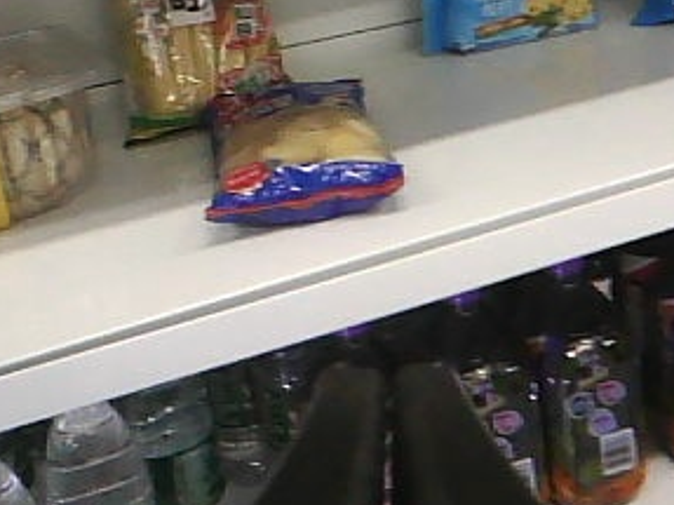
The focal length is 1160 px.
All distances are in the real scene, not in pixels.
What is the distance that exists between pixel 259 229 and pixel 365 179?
0.233 ft

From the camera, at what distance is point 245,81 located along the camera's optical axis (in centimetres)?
85.0

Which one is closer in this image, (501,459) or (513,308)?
(501,459)

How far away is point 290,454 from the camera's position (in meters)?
0.100

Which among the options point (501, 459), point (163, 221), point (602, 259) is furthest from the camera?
point (602, 259)

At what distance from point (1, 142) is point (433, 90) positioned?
12.71 inches

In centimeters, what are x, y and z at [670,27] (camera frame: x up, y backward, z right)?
(18.3, -92.3, 27.0)

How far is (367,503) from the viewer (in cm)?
9.1

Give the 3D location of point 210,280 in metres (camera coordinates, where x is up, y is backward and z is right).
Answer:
(-0.015, -0.632, -0.068)

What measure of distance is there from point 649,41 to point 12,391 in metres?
0.564

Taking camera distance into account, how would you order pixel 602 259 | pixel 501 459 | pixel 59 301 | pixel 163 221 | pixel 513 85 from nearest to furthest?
pixel 501 459
pixel 59 301
pixel 163 221
pixel 513 85
pixel 602 259

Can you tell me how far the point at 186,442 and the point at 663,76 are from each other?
421 mm

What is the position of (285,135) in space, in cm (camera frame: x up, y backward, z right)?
(7.3, -71.5, -3.2)

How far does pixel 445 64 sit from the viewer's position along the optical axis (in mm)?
913

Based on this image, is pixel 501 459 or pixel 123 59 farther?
pixel 123 59

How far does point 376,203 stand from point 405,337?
0.517 feet

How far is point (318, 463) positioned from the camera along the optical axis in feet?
0.315

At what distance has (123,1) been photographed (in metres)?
0.831

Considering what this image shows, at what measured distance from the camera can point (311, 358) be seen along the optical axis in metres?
0.747

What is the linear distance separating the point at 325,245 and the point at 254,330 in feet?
0.221

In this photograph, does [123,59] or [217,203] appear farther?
[123,59]

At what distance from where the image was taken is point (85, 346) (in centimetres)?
59.3

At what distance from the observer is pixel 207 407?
698 millimetres
